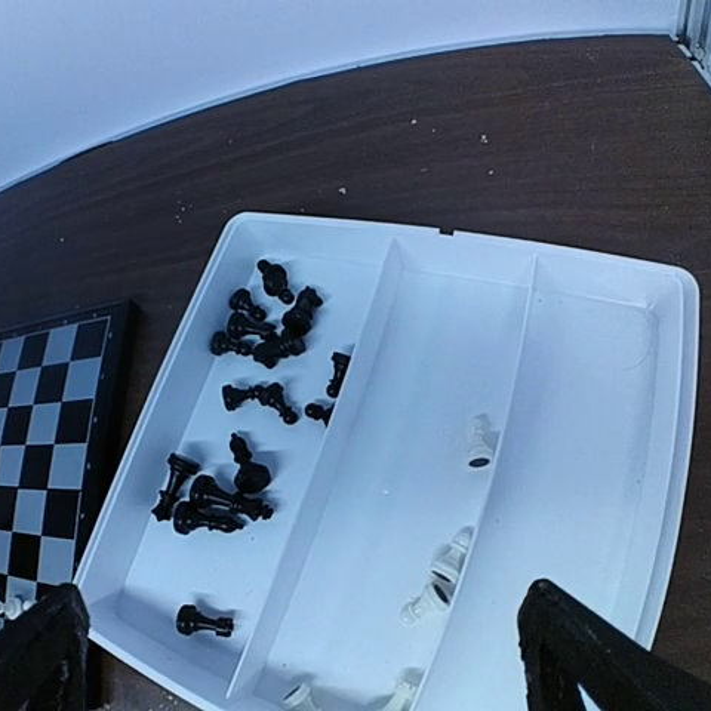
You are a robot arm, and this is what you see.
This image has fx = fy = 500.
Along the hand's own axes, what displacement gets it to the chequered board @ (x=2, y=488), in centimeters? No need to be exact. left: 22, down: 13, forward: 19
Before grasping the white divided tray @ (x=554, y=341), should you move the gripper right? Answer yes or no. Yes.
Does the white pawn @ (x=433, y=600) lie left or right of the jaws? right
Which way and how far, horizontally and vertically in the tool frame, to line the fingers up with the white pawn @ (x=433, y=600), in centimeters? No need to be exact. right: 6, down: 10
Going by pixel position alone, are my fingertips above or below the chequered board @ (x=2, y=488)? Below.
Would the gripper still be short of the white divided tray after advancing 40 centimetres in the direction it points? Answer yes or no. No.
